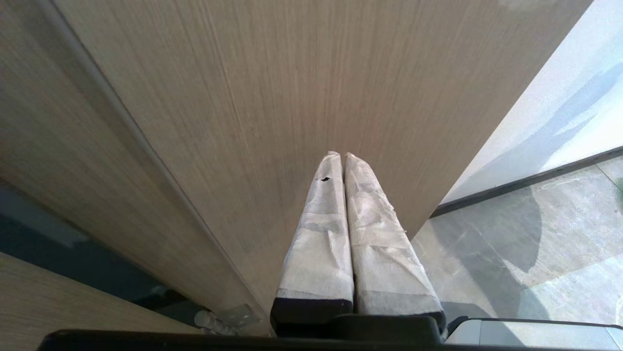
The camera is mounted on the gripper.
Q1. Distance from pixel (469, 274) to pixel (583, 69)? Report lengths in m. No need to be exact. Return JSON.
A1. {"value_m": 0.50}

Q2. Distance from pixel (508, 245) to pixel (518, 126)? Report lengths in m. No need to be exact. Return JSON.
A2. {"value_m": 0.37}

Q3. Distance from pixel (588, 201) to pixel (537, 191)? Report lengths in m. No need to be exact. Return JSON.
A3. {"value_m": 0.13}

Q4. Tell me which of pixel (537, 191) and pixel (583, 69) sits nearer to the lens. Return JSON.
A4. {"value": "pixel (583, 69)"}

Q5. Pixel (448, 280) — depth? Report lengths in m. No need to be exact. Return JSON.
A5. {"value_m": 0.77}

Q6. How do pixel (518, 126) and pixel (508, 245) compare, which is closer to the camera? Return JSON.
A6. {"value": "pixel (518, 126)"}

Q7. how about pixel (588, 201), is it farther than 0.5 m from the camera
Return JSON.
A7. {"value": true}

